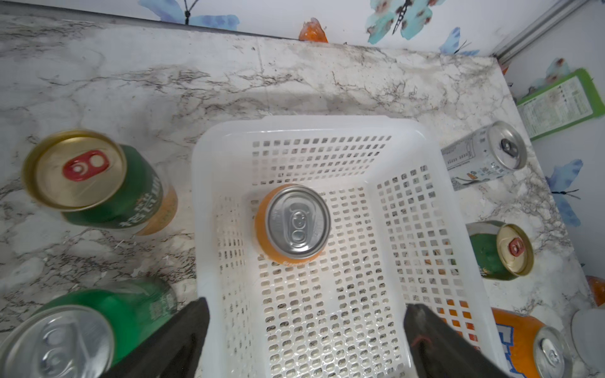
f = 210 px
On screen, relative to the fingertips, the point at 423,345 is lower.
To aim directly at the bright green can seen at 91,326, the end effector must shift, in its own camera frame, down.
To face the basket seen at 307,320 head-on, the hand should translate 0.3 centimeters right and 16.2 centimeters down.
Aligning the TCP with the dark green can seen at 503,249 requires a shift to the right.
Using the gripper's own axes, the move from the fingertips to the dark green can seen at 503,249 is 21.7 centimeters right, 6.9 centimeters down and 11.9 centimeters forward.
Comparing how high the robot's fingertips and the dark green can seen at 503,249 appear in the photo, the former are lower.
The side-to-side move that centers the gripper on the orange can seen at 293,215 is 1.0 centimeters left.
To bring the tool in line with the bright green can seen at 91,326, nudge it left.
